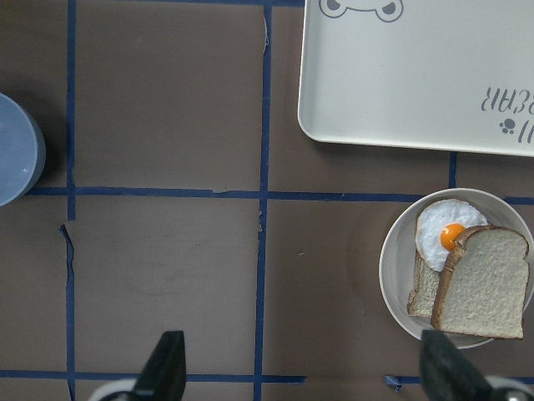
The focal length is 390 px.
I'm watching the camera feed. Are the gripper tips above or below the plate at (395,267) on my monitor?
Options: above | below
below
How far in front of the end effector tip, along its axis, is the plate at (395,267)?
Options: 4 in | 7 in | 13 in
13 in
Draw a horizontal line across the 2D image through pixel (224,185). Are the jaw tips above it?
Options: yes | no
no
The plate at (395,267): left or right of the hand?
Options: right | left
right
